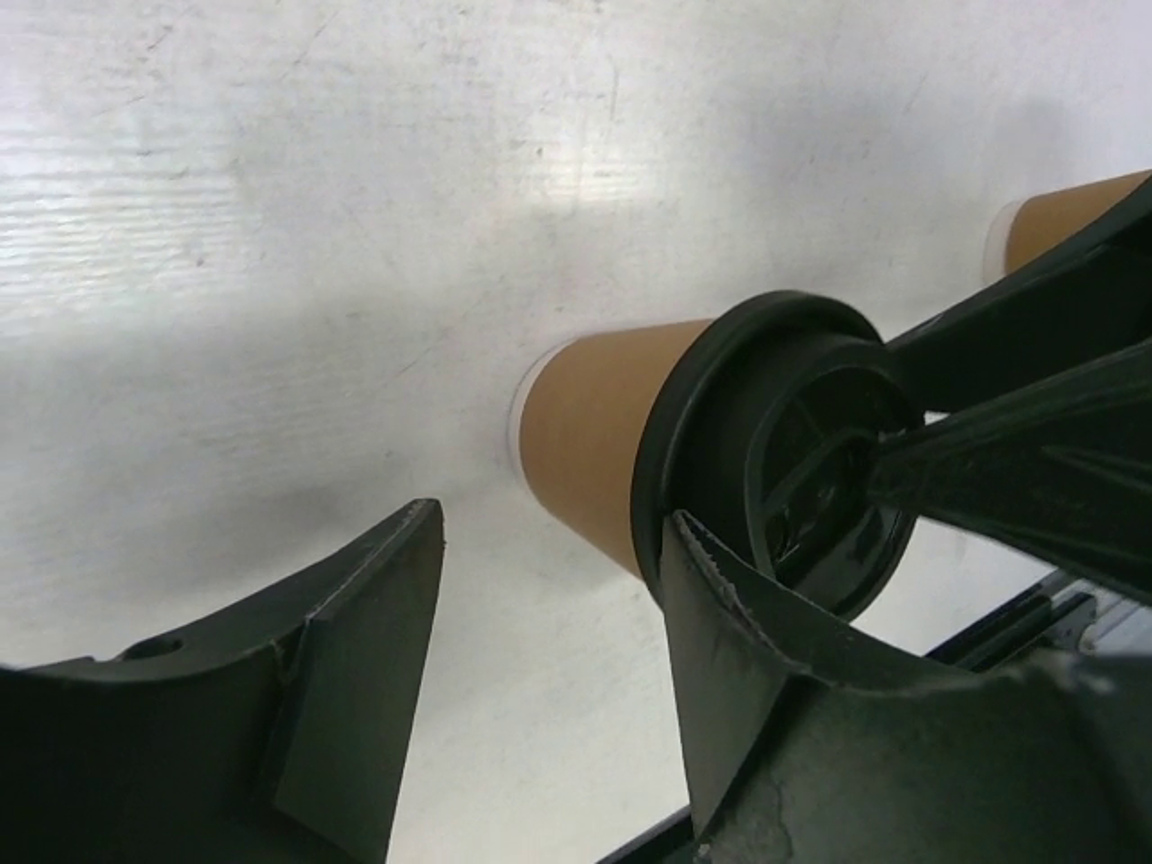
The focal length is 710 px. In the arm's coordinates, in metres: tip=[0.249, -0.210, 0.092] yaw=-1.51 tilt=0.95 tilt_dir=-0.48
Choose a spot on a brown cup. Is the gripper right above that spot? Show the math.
Brown cup: at (1030, 225)
Where the gripper would land: (407, 471)
Error right in the image ≈ 0.325 m
Error up in the image ≈ 0.103 m
Image right, in the arm's axes = (cos(yaw), sin(yaw)) = (cos(-1.51), sin(-1.51)) = (0.061, -0.998)
Image up, in the arm's axes = (-sin(yaw), cos(yaw)) = (0.998, 0.061)
Move = error right × image right + error up × image up = 0.325 × (0.061, -0.998) + 0.103 × (0.998, 0.061) = (0.123, -0.318) m
Goal = tip + move = (0.249, -0.210) + (0.123, -0.318) = (0.372, -0.528) m
Length of the move = √(0.123² + (-0.318)²) = 0.341 m
Lined up (within 0.02 m)? 0.341 ≥ 0.02, so no
